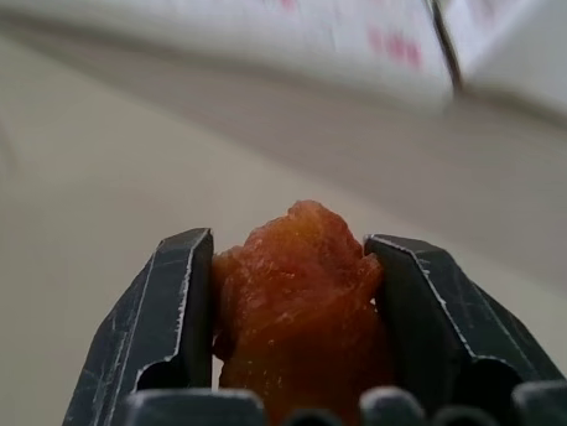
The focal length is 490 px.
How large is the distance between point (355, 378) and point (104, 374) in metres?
0.040

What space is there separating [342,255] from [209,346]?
0.029 m

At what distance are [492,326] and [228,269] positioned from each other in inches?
1.76

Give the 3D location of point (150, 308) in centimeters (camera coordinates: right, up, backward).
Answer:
(-1.9, -1.4, -6.9)

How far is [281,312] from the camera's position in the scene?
0.262ft

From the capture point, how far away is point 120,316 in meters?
0.070

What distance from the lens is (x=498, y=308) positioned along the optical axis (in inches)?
2.83

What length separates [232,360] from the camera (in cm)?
7.9

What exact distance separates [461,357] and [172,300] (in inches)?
1.59

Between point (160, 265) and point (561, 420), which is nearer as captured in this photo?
point (561, 420)

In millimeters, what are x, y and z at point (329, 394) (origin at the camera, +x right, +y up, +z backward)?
(7, -28, -76)

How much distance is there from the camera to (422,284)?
0.250ft

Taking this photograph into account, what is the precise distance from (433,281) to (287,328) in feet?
0.078

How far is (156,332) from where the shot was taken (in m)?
0.065

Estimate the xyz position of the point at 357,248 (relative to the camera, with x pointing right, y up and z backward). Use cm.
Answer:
(1.4, -0.7, -9.6)

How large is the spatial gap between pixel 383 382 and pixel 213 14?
0.129 m

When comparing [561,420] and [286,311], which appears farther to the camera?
[286,311]

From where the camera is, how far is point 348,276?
0.289 ft

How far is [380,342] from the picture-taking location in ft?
0.279

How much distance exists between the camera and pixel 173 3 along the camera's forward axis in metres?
0.157
